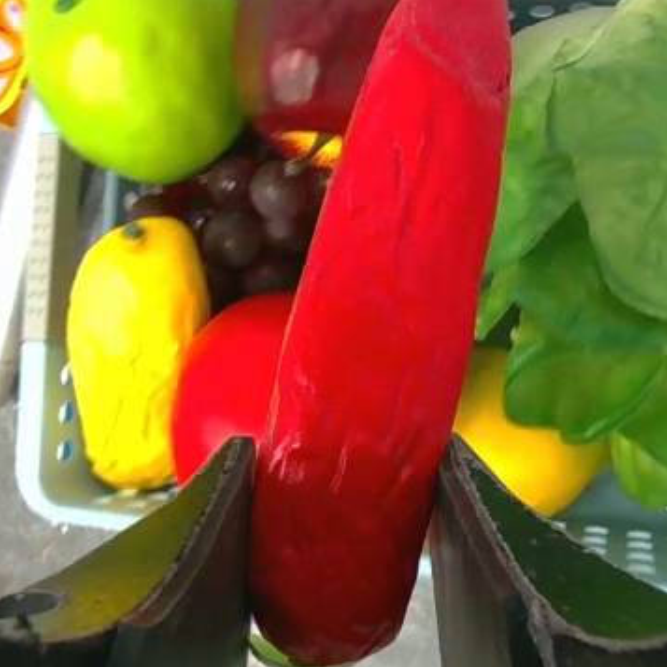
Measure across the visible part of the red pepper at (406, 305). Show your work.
Real size ≈ 2.9 cm
Opposite edges: (301, 279), (473, 322)
Size in the image = √((473 − 301)² + (322 − 279)²) = 177 px
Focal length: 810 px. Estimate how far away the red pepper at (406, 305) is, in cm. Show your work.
Distance = focal length × real size ÷ size in the image = 810 × 2.9 ÷ 177 = 13.3 cm
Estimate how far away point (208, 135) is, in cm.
27.2
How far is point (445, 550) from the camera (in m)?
0.12
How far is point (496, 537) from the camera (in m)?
0.09
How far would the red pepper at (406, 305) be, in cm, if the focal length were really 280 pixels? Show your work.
Distance = focal length × real size ÷ size in the image = 280 × 2.9 ÷ 177 = 4.6 cm
